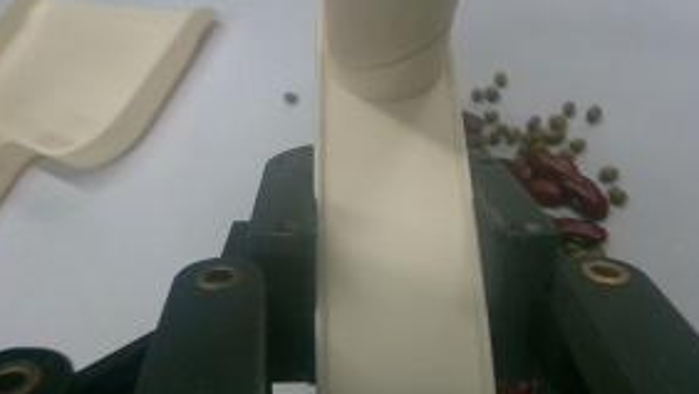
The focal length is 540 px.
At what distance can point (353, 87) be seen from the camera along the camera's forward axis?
9.4cm

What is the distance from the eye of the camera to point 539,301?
0.08 m

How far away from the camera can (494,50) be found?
0.20 m

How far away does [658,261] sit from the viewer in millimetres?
149

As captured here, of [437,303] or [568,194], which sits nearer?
[437,303]

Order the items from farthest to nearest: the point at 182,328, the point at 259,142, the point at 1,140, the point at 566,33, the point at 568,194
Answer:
the point at 1,140, the point at 259,142, the point at 566,33, the point at 568,194, the point at 182,328

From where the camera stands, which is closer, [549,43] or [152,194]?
[549,43]

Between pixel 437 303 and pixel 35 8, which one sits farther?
pixel 35 8

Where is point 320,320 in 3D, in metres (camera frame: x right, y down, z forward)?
(-0.004, 0.018, 0.077)

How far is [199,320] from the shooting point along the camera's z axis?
0.211 feet

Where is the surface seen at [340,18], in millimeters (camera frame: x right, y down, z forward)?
(-1, -28, 84)

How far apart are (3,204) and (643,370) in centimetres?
30.5

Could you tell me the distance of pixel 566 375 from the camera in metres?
0.07

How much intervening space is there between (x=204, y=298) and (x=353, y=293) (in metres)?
0.02

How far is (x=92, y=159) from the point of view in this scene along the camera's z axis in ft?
0.81

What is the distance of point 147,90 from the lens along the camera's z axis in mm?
254

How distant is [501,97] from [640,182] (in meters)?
0.06

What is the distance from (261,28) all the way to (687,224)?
7.83 inches

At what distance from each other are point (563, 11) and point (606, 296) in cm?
16.2

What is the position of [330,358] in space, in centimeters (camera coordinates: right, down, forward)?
(-0.3, 2.3, 7.5)

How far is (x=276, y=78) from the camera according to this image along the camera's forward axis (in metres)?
0.24

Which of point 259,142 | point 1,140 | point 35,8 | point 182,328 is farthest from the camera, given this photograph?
point 35,8
